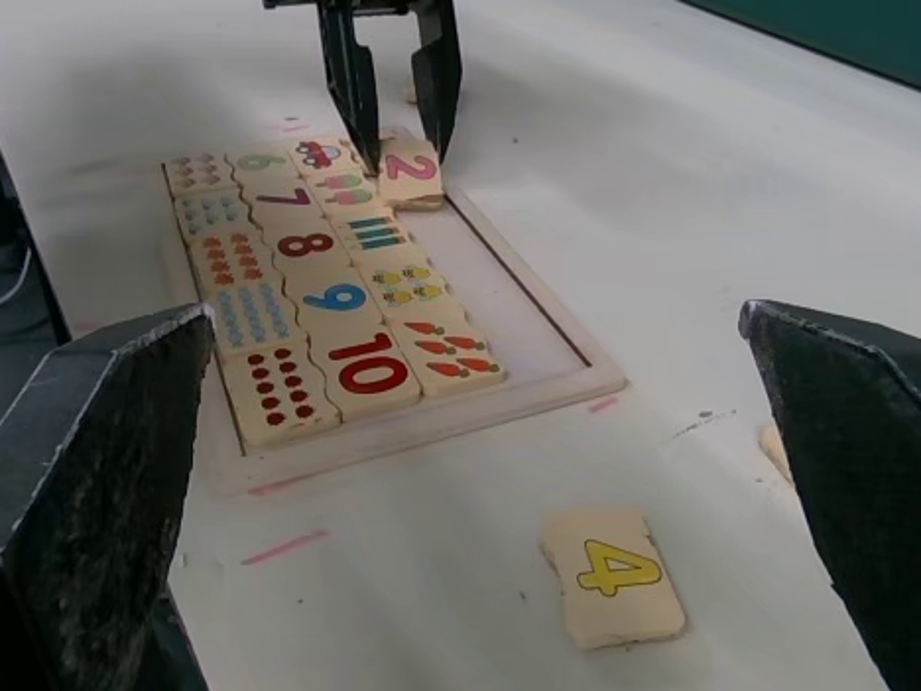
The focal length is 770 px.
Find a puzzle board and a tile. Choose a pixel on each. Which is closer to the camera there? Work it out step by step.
Puzzle board: pixel (530, 357), depth ≈ 25.4 cm
Tile: pixel (622, 599), depth ≈ 18.3 cm
Comparison: 18.3 < 25.4
Closer: tile
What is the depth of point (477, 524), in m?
0.20
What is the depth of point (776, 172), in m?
0.37
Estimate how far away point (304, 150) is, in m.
0.36
